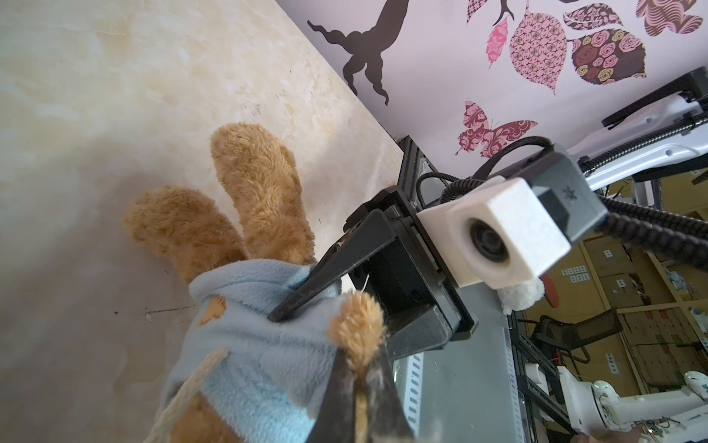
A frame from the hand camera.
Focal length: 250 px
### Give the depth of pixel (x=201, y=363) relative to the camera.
4.5 inches.

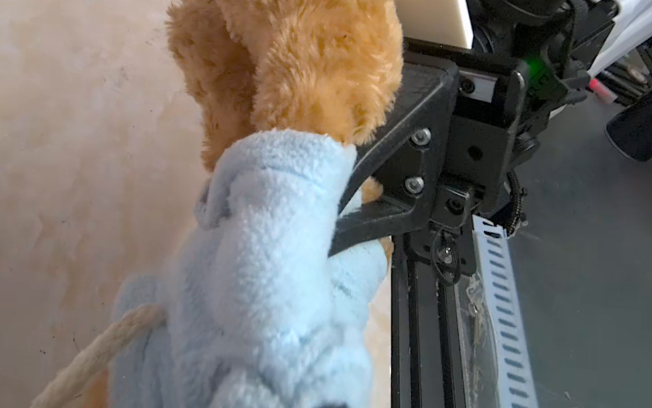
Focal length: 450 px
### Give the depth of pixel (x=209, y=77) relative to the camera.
7.1 inches.

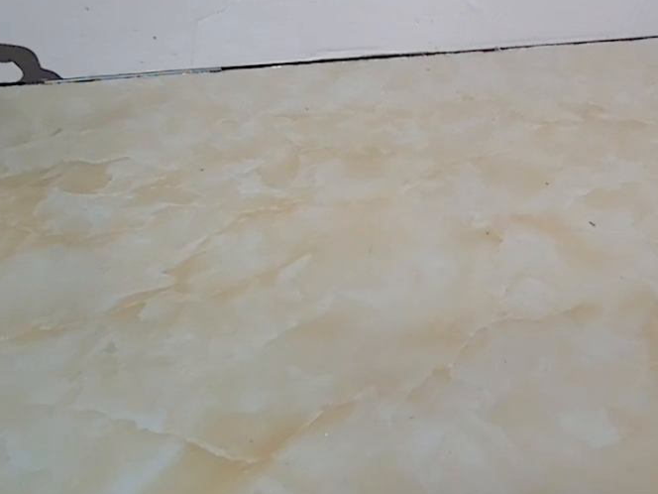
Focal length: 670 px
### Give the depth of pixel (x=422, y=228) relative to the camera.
11.9 inches.

